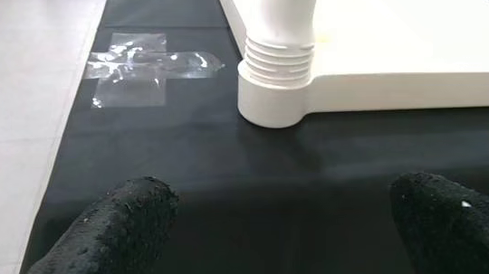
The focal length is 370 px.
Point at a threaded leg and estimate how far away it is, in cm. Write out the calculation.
Location: (286, 32)
Opposite edges: (246, 28), (313, 36)
Size in pixels = sqrt((313 - 246)^2 + (36 - 28)^2) = 67 px
True size ≈ 4.6 cm
Distance = focal length * true size / size in pixels = 370 * 4.6 / 67 = 25.4 cm
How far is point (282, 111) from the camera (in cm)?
27.3
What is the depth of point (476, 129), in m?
0.303
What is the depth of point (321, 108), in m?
0.293
